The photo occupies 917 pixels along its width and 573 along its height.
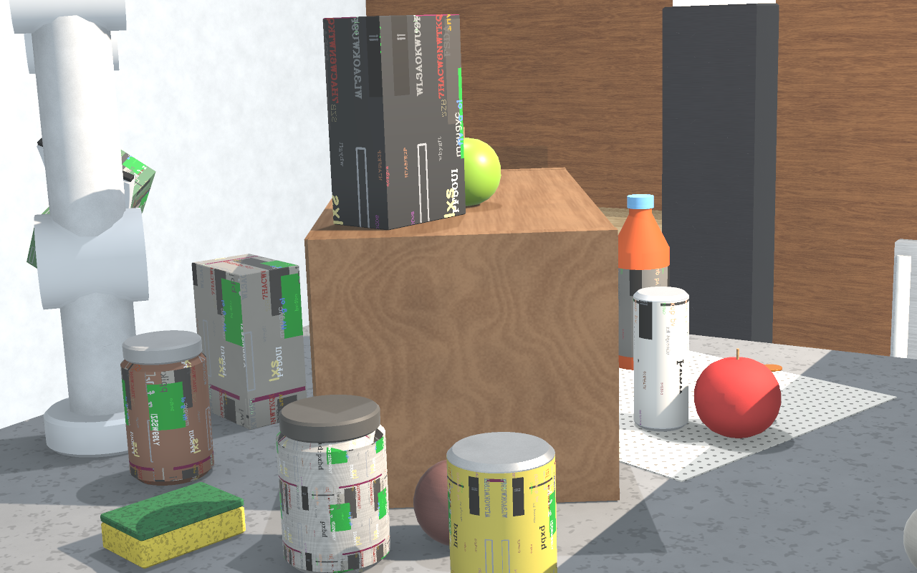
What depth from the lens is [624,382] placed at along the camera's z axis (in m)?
1.377

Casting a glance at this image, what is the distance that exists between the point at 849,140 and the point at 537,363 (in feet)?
9.302

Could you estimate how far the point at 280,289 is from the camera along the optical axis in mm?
1256

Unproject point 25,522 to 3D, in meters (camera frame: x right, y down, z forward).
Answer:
(-0.359, 0.196, 1.035)

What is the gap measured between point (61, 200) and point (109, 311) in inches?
4.46

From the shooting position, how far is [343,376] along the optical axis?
101.3 centimetres

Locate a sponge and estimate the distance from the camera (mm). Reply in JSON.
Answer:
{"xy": [173, 524], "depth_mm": 948}

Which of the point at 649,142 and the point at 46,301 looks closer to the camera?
the point at 46,301

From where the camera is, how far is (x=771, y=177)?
2.506m

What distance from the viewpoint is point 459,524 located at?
83.6cm

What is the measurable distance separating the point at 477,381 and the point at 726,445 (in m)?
0.285

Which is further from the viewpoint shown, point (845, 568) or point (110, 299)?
point (110, 299)

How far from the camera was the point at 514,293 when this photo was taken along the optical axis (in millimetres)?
1000

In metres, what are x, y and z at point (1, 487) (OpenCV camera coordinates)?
(-0.410, 0.180, 1.118)

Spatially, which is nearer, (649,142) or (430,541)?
(430,541)

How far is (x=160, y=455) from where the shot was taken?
109.7 cm

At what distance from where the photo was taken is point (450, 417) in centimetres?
102.1

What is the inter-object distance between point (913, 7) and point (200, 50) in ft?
7.167

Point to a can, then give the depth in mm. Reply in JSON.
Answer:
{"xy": [660, 358], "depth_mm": 1188}
